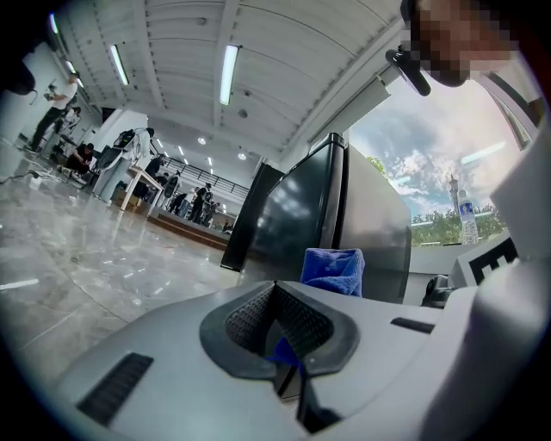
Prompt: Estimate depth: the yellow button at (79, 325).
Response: Yellow button not visible.

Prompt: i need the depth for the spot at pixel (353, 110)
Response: Roughly 1.347 m.

